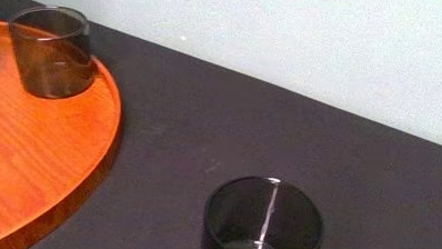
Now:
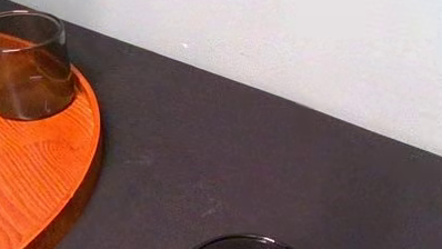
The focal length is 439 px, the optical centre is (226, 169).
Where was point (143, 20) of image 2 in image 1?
[146, 16]
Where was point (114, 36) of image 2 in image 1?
[119, 29]
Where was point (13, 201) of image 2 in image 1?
[55, 160]
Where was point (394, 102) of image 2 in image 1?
[359, 85]
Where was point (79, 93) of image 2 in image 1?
[97, 77]
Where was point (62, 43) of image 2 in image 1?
[86, 35]
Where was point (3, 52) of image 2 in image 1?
[38, 41]
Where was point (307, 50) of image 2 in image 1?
[287, 42]
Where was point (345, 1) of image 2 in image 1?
[318, 2]
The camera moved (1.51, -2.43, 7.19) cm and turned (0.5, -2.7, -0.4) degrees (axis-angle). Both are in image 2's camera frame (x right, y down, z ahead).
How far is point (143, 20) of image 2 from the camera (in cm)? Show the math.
In image 1: (146, 16)
Lens distortion: small
Corrected for the turn = (146, 16) rotated by (-0.5, 2.7, 0.4) degrees = (168, 21)
Parallax in x = 168 − 143 = 25 px
Pixels from centre = 168 − 226 = -58 px
Depth = (focal length × move right − pixels from centre × move ahead) / parallax = (439 × 1.51 − (-58) × 7.19) / 25 = (662.89 − (-417.02)) / 25 = 1079.91 / 25 = 43.2 cm
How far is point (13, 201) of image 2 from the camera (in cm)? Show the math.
In image 1: (55, 160)
Lens distortion: small
Corrected for the turn = (55, 160) rotated by (-0.5, 2.7, 0.4) degrees = (78, 163)
Parallax in x = 78 − 13 = 65 px
Pixels from centre = 78 − 226 = -148 px
Depth = (focal length × move right − pixels from centre × move ahead) / parallax = (439 × 1.51 − (-148) × 7.19) / 65 = (662.89 − (-1064.12)) / 65 = 1727.01 / 65 = 26.6 cm
